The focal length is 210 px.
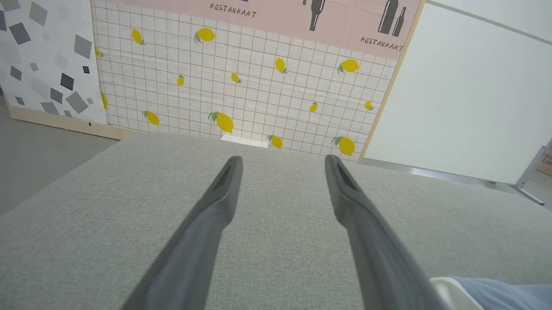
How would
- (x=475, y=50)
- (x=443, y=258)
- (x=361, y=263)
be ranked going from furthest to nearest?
(x=475, y=50) > (x=443, y=258) > (x=361, y=263)

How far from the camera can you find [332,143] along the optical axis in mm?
1019

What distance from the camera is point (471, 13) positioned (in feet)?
2.957

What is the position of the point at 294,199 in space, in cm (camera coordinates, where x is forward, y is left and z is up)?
(32.9, -2.9, -8.1)

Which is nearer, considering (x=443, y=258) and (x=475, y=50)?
(x=443, y=258)

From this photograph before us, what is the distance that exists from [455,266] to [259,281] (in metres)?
0.257

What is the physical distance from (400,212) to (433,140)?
1095mm

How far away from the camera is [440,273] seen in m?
0.251

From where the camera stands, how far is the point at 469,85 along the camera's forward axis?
1.038 meters

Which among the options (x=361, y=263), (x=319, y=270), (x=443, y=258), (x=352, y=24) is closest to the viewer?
(x=361, y=263)

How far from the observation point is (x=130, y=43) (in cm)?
85.8

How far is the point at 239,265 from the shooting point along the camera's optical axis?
22.5cm

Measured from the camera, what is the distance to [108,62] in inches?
35.37

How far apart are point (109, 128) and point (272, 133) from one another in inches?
33.24

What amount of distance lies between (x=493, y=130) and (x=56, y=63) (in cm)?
226.8

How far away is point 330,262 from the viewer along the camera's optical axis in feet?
0.801

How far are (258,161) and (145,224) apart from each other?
0.222m

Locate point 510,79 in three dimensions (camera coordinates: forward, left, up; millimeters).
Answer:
(1015, -1209, 356)

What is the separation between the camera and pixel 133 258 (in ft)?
0.706

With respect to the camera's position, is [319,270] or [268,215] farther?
[268,215]

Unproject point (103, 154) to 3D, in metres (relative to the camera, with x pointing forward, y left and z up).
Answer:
(0.390, 0.327, -0.012)

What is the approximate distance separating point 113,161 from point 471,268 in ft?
1.884

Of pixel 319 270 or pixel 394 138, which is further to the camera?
pixel 394 138
